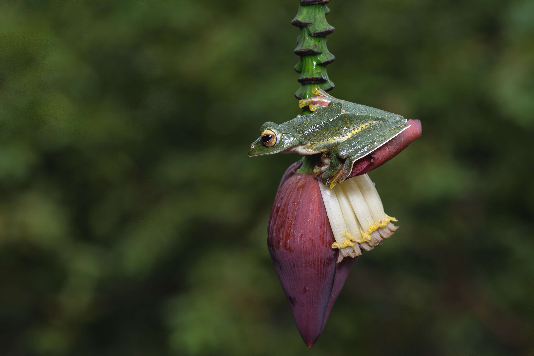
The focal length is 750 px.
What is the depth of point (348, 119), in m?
0.411
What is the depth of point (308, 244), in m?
0.422
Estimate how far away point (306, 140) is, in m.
0.409
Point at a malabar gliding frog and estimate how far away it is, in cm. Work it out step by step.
Pixel: (331, 135)
Endpoints: (251, 144), (408, 125)
Size in the image = √((408 - 251)² + (144 - 125)²) = 158 px
Real size ≈ 8.6 cm
Distance from the camera = focal length × real size / size in the image = 750 × 8.6 / 158 = 40.8 cm
